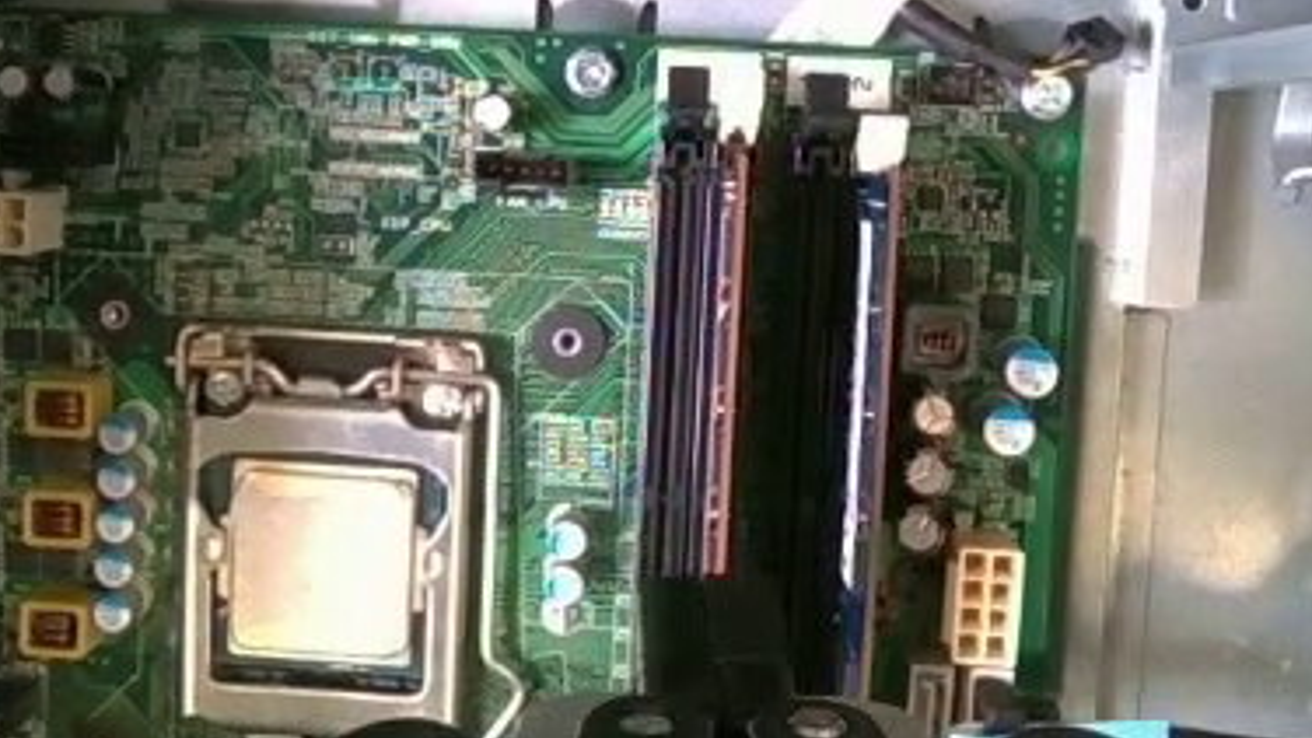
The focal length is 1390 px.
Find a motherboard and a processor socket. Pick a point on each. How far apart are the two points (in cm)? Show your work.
Motherboard: at (222, 396), depth ~ 22.5 cm
Processor socket: at (337, 449), depth ~ 22.1 cm
Offset in the image plane ~ 2.1 cm
Depth offset = 22.5 - 22.1 = 0.4 cm
Total distance = sqrt(offset in the image plane**2 + depth offset**2) = sqrt(2.1**2 + 0.4**2) = 2.1 cm
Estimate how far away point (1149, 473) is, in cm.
23.7
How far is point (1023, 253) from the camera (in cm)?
22.1
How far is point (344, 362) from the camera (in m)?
0.224
